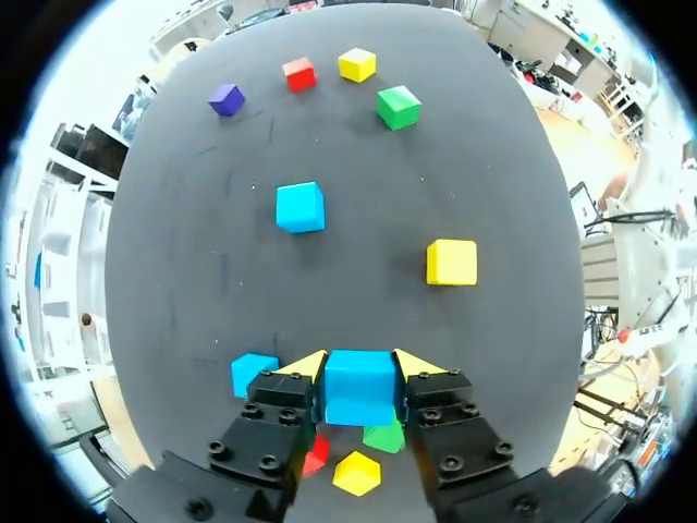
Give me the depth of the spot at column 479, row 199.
18.1 centimeters.
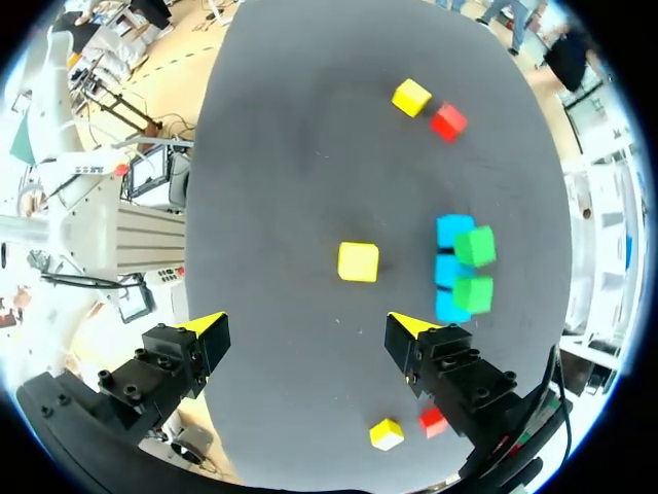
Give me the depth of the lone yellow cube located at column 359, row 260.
17.9 centimeters.
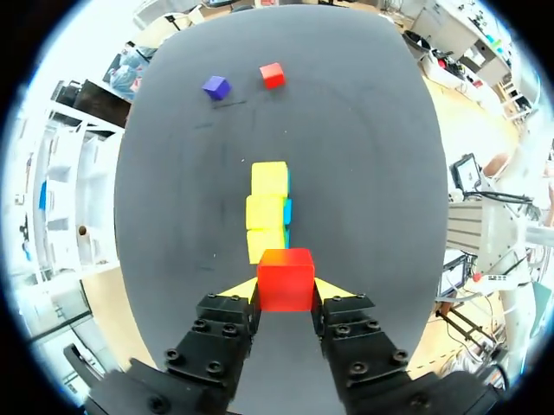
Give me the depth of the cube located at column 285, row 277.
9.5 centimeters.
